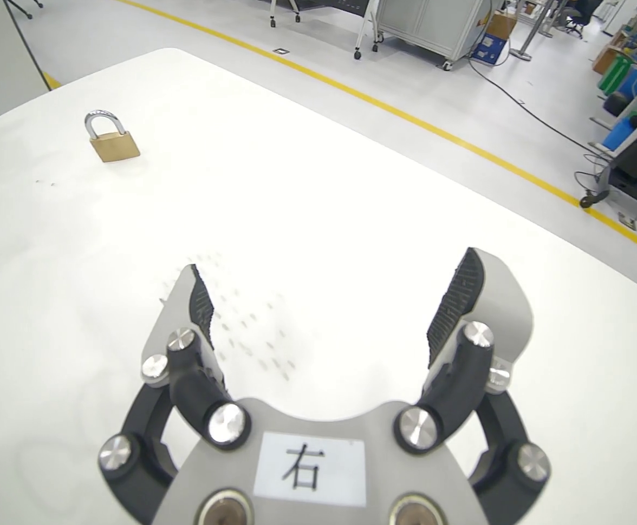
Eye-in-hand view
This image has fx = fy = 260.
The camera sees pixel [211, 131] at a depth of 0.4 m.
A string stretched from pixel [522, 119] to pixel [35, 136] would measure 2.8 m.
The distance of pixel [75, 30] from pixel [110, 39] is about 0.6 m.
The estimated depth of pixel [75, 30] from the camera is 2.0 m.
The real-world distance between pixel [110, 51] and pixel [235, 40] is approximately 1.1 m.
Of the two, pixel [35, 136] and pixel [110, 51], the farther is pixel [110, 51].
